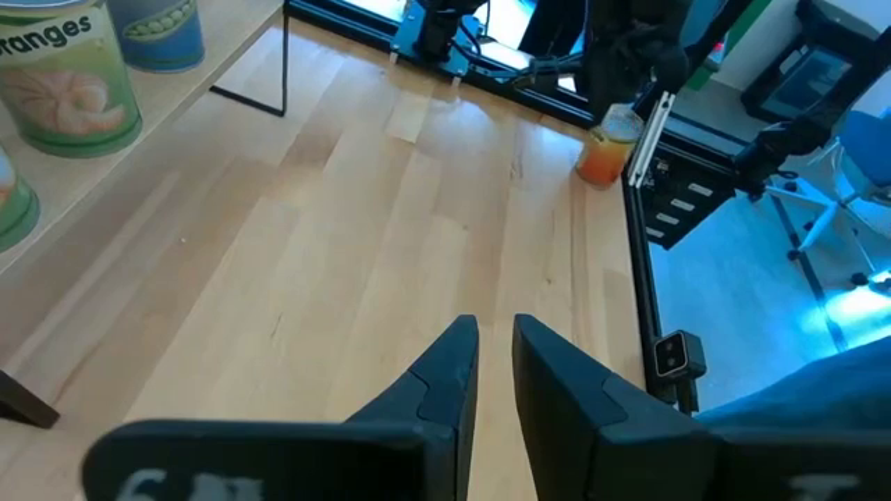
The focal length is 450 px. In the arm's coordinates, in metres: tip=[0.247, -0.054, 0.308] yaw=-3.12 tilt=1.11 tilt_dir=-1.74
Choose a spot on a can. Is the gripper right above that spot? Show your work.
Can: pixel (68, 77)
Where the gripper would land: below the picture
Offset right in the picture ≈ -0.201 m
Offset up in the picture ≈ 0.182 m
Picture right, in the arm's axes = (cos(yaw), sin(yaw)) = (cos(-3.12), sin(-3.12)) = (-1.000, -0.022)
Picture up, in the arm's axes = (-sin(yaw), cos(yaw)) = (0.022, -1.000)
Move = offset right × picture right + offset up × picture up = -0.201 × (-1.000, -0.022) + 0.182 × (0.022, -1.000) = (0.205, -0.178) m
Goal = tip + move = (0.247, -0.054) + (0.205, -0.178) = (0.452, -0.232) m
Length of the move = √(0.205² + (-0.178)²) = 0.271 m
Lined up (within 0.02 m)? 0.271 ≥ 0.02, so no
